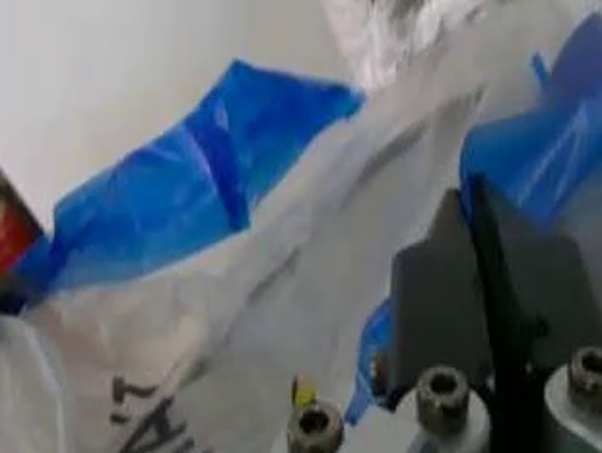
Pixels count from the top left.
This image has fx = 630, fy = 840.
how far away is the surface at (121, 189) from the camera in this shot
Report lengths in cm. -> 32.3
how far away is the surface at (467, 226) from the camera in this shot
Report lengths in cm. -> 12.4
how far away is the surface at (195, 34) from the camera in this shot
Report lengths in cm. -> 72.0
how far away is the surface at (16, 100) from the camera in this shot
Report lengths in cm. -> 90.8
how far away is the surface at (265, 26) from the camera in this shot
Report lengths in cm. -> 67.2
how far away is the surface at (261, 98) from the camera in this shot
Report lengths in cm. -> 32.8
